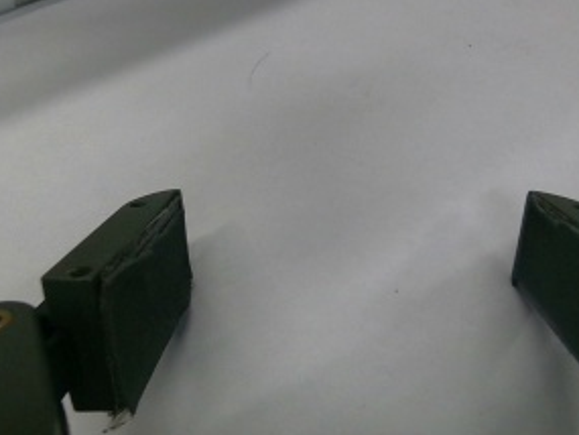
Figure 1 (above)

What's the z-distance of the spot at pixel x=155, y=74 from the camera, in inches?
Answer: 5.4in
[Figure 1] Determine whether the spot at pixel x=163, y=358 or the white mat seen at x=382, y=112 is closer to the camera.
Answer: the spot at pixel x=163, y=358
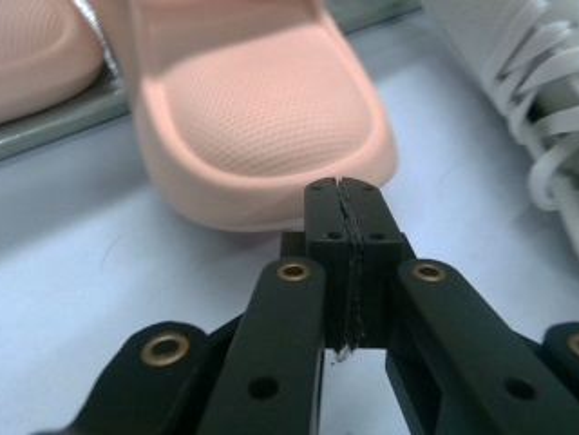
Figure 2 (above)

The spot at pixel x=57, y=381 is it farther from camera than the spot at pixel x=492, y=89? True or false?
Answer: false
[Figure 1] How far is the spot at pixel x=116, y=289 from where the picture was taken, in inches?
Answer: 2.5in
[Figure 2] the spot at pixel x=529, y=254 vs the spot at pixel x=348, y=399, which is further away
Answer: the spot at pixel x=529, y=254
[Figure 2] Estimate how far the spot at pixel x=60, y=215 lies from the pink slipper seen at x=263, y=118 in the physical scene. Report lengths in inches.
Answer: 3.5in
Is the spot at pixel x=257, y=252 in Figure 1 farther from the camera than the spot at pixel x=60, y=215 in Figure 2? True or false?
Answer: false
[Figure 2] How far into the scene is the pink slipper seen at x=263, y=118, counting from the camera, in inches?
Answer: 5.5in
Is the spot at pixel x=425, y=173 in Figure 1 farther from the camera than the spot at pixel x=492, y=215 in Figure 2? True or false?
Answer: false
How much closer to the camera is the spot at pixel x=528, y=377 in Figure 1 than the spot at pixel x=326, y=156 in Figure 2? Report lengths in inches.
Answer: 1.4in
